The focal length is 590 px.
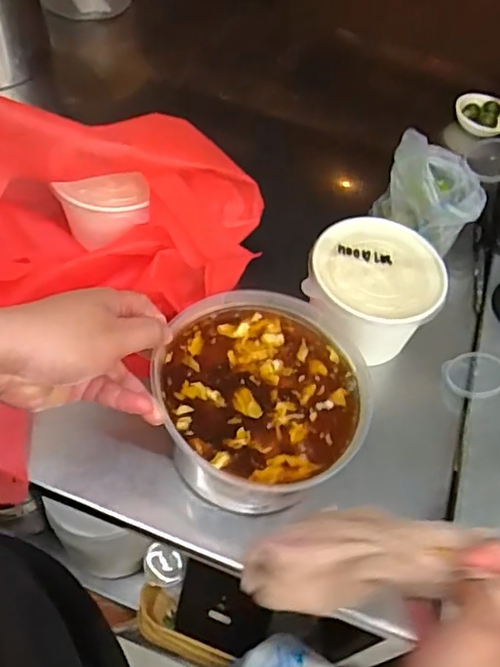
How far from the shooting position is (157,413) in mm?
372

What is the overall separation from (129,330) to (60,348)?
0.05 m

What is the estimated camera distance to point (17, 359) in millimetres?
319

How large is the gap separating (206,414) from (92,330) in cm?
9.7

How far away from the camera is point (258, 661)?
560mm

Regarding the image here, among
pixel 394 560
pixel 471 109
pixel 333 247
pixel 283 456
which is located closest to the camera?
pixel 394 560

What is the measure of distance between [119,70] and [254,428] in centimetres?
57.3

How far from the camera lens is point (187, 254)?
0.43m

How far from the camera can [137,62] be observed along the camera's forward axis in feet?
2.48

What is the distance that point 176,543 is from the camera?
416 millimetres

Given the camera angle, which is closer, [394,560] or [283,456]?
[394,560]

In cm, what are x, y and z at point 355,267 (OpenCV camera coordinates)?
(8.5, -5.3, 46.7)

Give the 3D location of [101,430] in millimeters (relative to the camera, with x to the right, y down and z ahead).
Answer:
(-115, 75, 456)

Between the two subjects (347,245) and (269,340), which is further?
(347,245)

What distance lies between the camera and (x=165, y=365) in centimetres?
40.7

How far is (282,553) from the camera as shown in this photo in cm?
33.0

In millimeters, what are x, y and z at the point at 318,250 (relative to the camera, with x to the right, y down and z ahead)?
(56, -67, 471)

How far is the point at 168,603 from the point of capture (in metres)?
0.70

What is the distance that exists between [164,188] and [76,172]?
7.1 centimetres

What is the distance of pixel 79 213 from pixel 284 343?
0.666ft

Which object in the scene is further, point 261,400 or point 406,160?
point 406,160

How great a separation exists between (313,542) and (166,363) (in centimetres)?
15.5

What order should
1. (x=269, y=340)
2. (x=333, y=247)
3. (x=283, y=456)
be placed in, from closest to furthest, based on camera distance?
1. (x=283, y=456)
2. (x=269, y=340)
3. (x=333, y=247)
